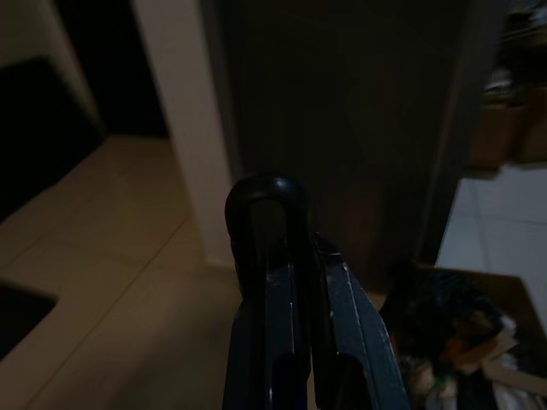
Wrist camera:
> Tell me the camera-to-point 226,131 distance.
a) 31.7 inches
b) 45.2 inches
a
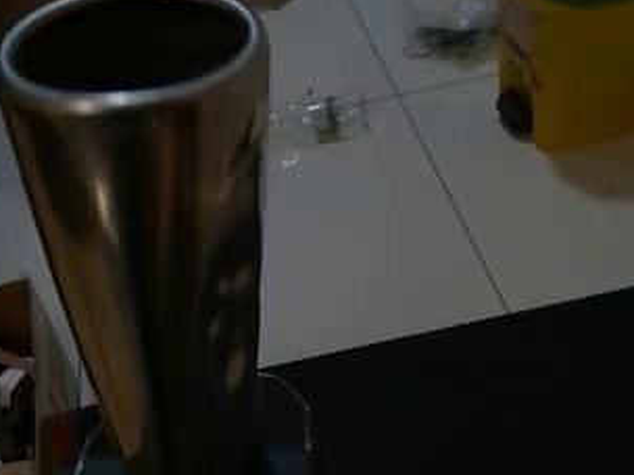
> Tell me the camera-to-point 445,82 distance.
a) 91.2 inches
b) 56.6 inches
b
